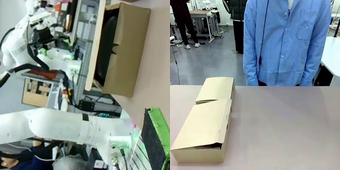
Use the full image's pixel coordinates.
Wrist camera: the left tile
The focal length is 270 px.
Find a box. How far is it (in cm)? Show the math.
Location: (129, 52)
Endpoints: (109, 92), (125, 4)
Apparent span = √((125 − 109)² + (92 − 4)²) = 89 px
Physical span ≈ 23.2 cm
Distance from the camera = focal length × physical span / apparent span = 270 × 23.2 / 89 = 70.4 cm
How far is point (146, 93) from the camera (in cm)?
60.0
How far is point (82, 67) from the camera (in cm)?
243.8
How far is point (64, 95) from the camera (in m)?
2.803
